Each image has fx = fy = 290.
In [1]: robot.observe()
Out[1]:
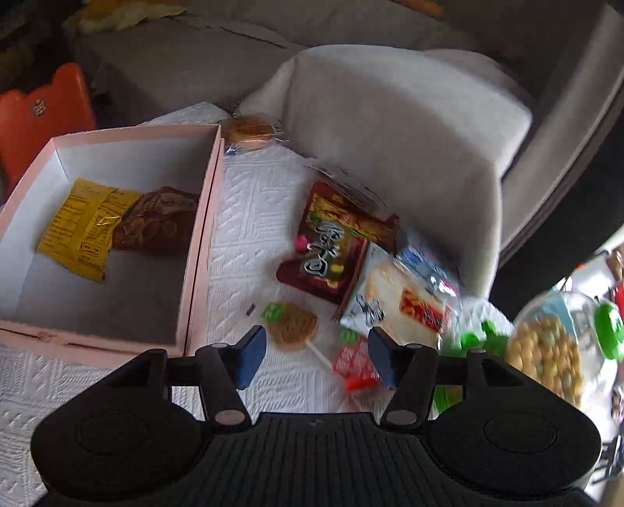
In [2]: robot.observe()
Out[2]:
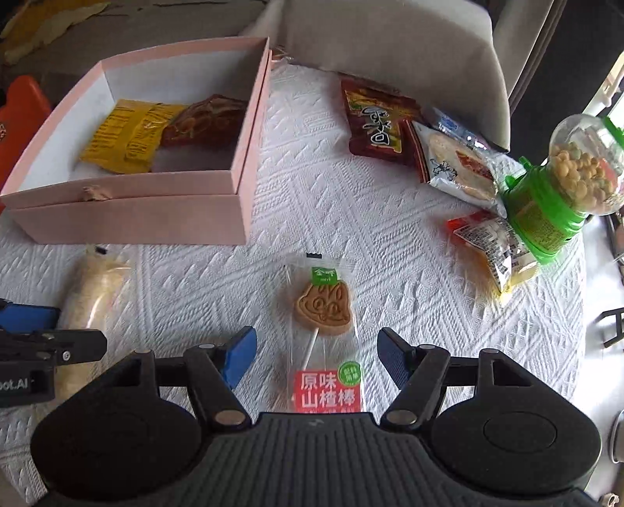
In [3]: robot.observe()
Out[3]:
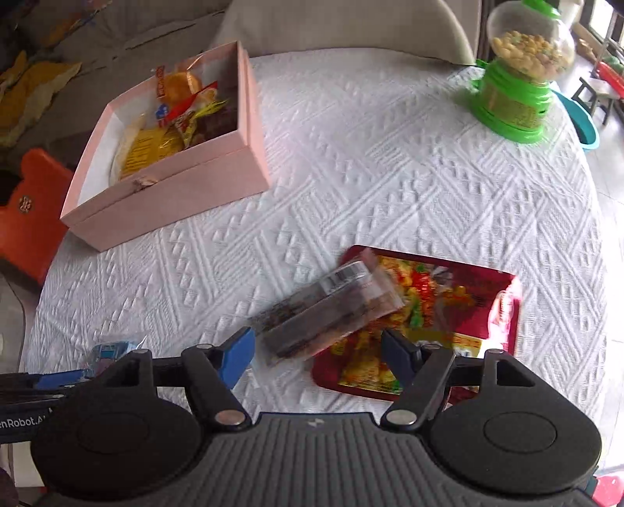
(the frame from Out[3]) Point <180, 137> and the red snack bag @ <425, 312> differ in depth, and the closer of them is the red snack bag @ <425, 312>.
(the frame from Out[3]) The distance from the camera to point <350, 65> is 11.9 inches.
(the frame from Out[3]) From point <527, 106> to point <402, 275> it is 8.0 inches.
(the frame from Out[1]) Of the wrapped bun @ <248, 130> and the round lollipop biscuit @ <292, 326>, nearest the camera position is the round lollipop biscuit.
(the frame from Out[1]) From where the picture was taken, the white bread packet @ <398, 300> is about 8.3 inches away.
